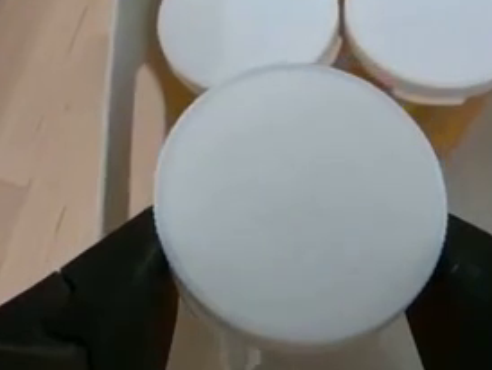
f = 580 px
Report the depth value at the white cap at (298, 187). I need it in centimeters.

About 9.0 cm from the camera.

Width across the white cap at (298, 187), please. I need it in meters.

Around 0.044 m across.

